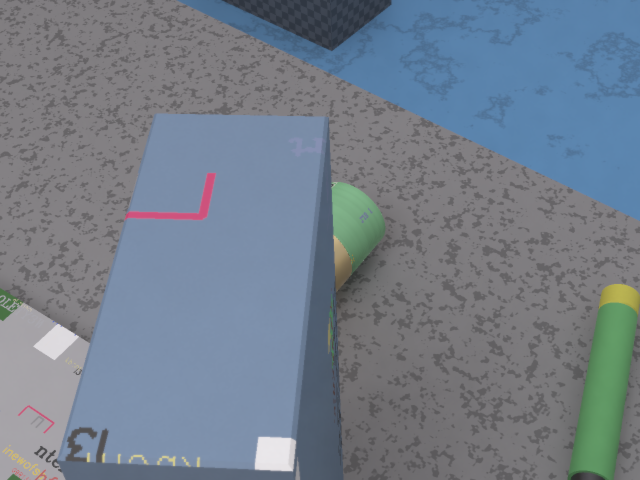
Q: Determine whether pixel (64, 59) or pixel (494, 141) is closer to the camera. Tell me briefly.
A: Looks like pixel (64, 59).
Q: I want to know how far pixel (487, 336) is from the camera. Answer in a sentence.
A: It's roughly 396 millimeters from the lens.
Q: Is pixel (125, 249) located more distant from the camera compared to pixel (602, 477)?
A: No
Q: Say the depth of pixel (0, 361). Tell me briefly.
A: Estimated at 382 millimeters.
